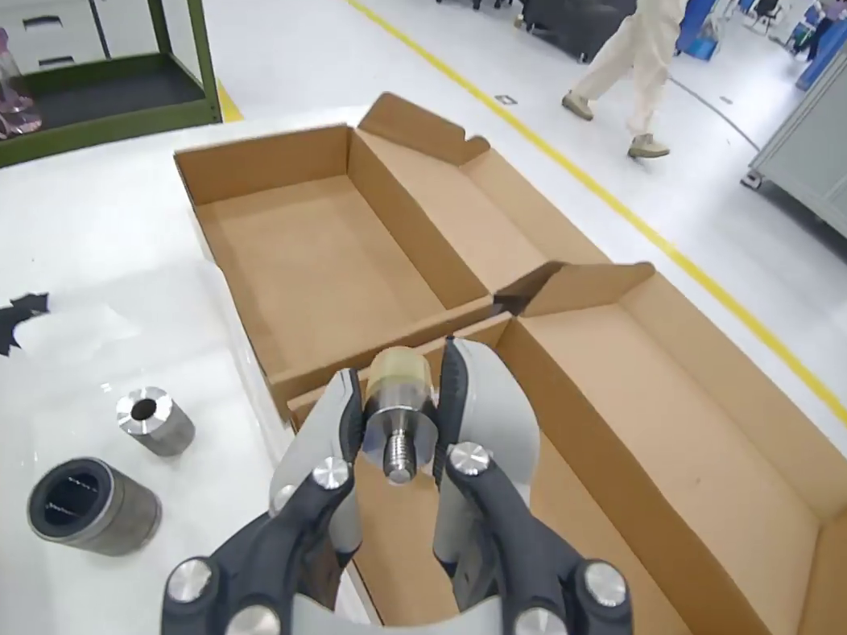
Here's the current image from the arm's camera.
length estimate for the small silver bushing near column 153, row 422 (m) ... 0.061
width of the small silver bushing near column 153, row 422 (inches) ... 1.4
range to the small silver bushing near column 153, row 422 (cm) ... 27.2
